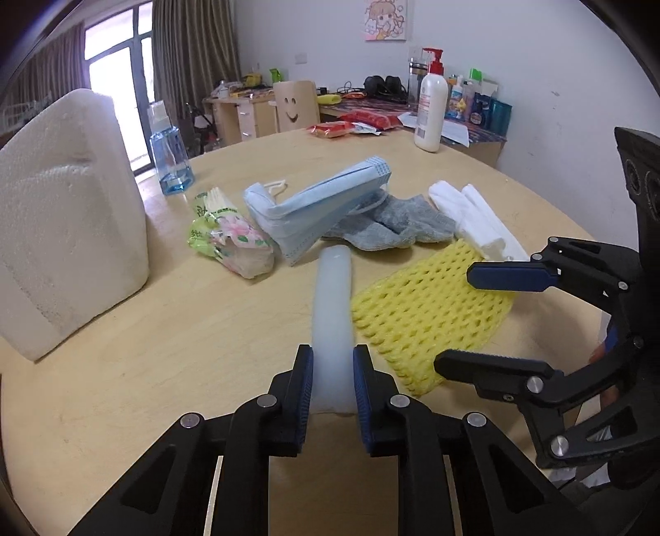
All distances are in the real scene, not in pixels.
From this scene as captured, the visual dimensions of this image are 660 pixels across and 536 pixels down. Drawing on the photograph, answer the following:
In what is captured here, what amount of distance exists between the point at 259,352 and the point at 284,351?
0.045ft

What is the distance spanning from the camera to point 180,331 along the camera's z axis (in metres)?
0.138

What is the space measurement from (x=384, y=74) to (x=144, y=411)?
5.054 ft

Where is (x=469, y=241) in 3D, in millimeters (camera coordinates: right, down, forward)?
(106, -35, 172)

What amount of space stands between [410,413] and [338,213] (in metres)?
0.135

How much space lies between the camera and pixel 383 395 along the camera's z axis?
0.084 metres

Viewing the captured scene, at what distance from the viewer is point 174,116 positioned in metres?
2.106

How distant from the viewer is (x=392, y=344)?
0.422 feet

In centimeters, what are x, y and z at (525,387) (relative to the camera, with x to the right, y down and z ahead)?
(7.3, 3.8, 7.0)

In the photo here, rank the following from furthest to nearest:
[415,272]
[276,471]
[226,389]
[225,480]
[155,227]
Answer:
[155,227] → [415,272] → [226,389] → [276,471] → [225,480]

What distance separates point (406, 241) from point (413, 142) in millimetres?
366

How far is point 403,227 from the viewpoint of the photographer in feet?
0.549

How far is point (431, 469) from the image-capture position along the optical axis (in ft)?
0.158

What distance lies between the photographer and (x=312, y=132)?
41.4 centimetres

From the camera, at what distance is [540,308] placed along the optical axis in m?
0.151

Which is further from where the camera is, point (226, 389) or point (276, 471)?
point (226, 389)

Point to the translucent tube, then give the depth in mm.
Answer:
(332,305), 144 mm

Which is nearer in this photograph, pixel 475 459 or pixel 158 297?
pixel 475 459
